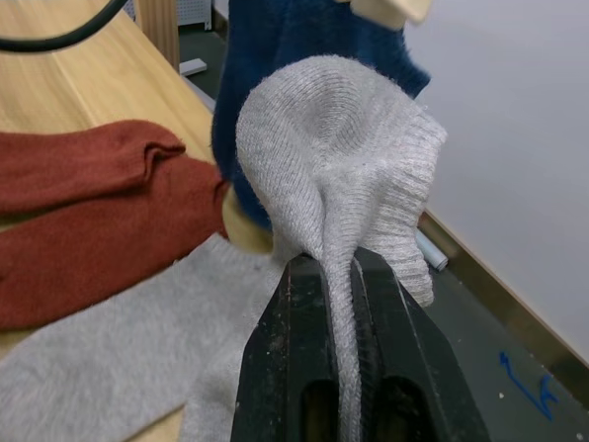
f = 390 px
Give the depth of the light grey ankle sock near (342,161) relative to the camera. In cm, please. 10.9 cm
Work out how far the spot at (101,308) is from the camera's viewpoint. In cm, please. 24.1 cm
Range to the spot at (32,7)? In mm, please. 449 mm
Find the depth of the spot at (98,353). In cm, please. 22.6 cm
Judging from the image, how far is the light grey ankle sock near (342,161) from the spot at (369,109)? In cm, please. 1.8 cm
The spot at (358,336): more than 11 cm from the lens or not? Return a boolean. False
